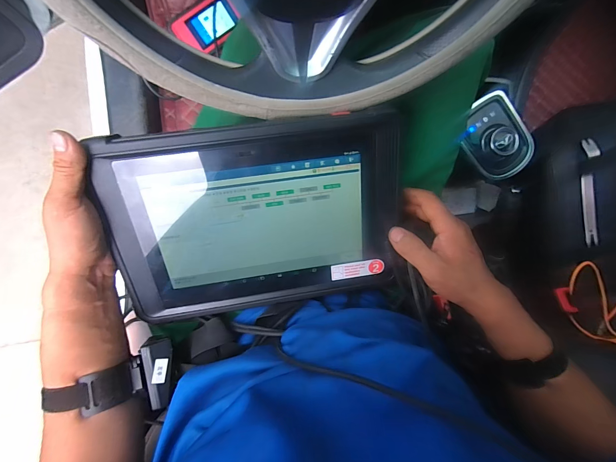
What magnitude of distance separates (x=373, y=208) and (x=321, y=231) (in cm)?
6.3

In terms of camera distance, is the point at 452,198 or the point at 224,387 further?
the point at 452,198

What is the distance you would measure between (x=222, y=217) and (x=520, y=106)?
1.868ft

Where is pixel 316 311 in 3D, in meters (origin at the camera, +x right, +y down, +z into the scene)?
(0.011, 0.096, 0.359)

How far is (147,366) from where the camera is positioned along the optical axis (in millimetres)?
311

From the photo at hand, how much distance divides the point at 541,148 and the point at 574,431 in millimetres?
431

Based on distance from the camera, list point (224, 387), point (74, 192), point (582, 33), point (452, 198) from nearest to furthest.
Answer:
1. point (74, 192)
2. point (224, 387)
3. point (452, 198)
4. point (582, 33)

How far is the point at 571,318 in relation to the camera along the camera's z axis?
0.601 m

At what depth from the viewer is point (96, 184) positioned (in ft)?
0.909

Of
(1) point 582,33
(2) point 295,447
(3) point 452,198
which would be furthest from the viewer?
(1) point 582,33

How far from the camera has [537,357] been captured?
301 millimetres

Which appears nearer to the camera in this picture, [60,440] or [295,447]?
[295,447]

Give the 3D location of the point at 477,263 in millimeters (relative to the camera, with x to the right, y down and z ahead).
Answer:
(177, 34, 311)

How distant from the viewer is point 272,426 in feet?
0.702

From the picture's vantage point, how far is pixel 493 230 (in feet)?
1.592

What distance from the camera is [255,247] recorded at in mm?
328

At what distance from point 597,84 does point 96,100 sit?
1.298 metres

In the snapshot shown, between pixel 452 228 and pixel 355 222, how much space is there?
101 millimetres

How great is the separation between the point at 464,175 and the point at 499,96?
16.8cm

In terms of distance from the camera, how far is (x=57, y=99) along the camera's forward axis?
99.4 cm

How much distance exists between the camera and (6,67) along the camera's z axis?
583 millimetres

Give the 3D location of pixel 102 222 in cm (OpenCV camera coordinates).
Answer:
(-19.8, -0.9, 28.9)

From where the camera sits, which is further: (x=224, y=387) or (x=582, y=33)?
(x=582, y=33)
